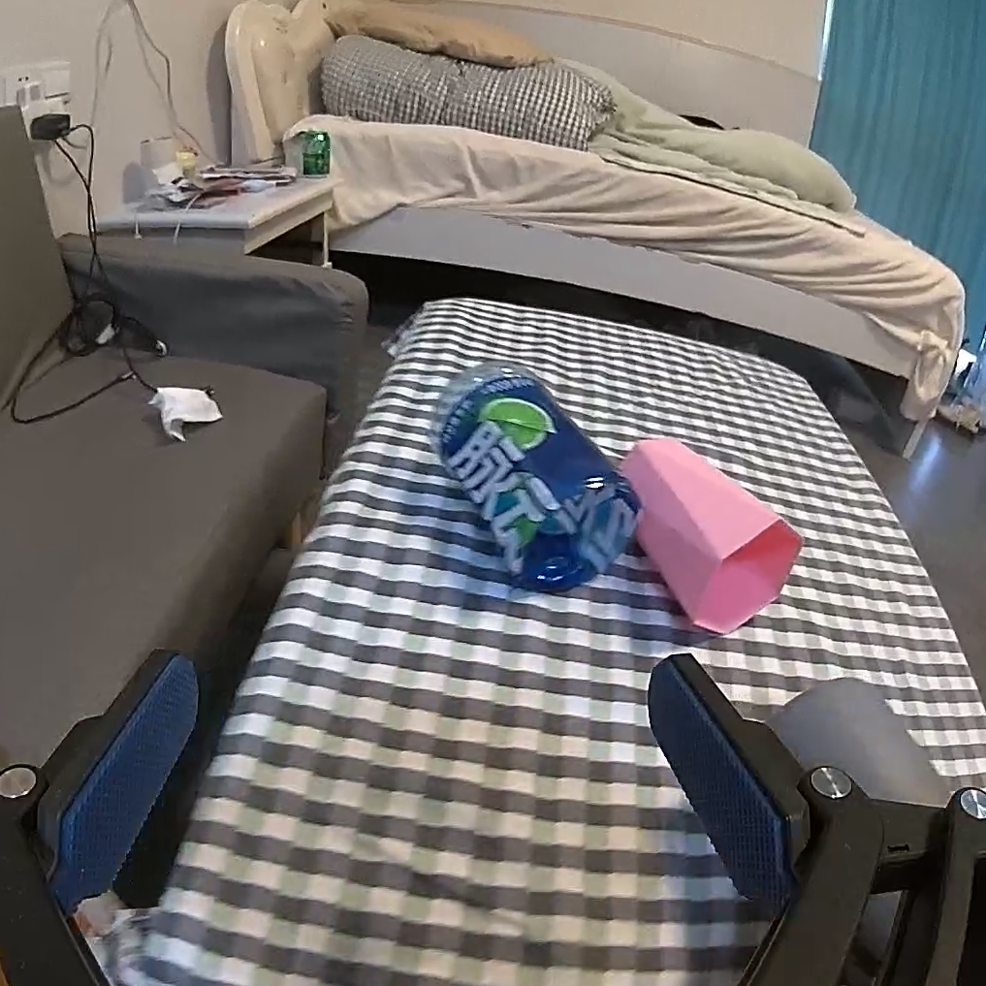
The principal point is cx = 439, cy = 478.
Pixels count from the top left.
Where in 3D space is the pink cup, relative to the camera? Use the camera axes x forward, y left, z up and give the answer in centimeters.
22.8, -12.9, -2.5

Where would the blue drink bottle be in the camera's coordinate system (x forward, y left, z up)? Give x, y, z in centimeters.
24.0, -5.4, -0.3

